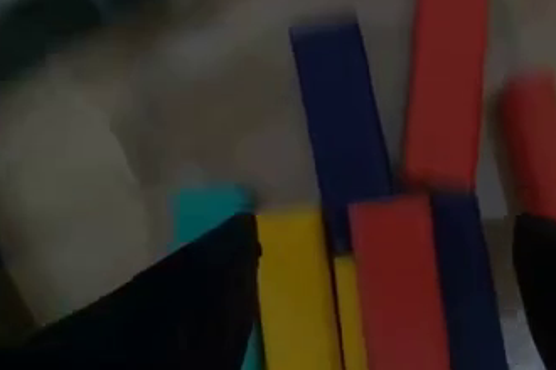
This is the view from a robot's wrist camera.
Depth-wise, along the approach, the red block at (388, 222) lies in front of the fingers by 50 millimetres.
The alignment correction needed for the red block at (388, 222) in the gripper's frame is 3 millimetres to the right and 23 millimetres down.
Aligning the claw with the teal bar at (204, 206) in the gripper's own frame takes 58 millimetres to the left and 27 millimetres down.
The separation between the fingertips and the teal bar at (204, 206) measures 94 millimetres.
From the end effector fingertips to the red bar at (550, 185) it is 82 millimetres.
